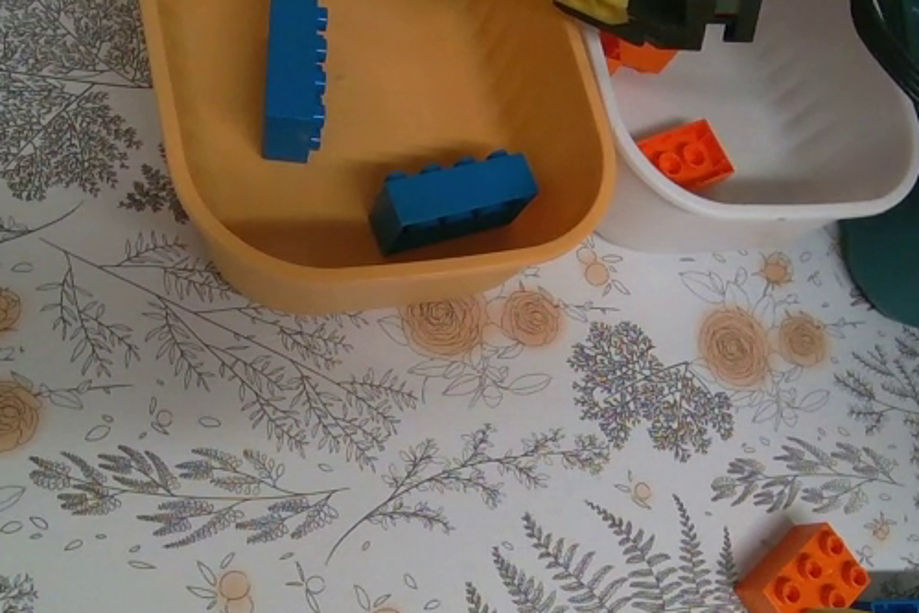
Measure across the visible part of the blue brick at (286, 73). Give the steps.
Actual size ≈ 2.4 cm
Endpoints: (265, 72), (324, 75)
Size in pixels = sqrt((324 - 265)^2 + (75 - 72)^2) = 59 px
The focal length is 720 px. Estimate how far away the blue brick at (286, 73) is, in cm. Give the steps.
Distance = focal length * actual size / size in pixels = 720 * 2.4 / 59 = 29.3 cm
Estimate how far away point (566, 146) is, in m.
0.29
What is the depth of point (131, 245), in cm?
28.4
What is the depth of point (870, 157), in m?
0.34
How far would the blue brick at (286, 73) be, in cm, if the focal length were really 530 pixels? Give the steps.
Distance = focal length * actual size / size in pixels = 530 * 2.4 / 59 = 21.6 cm
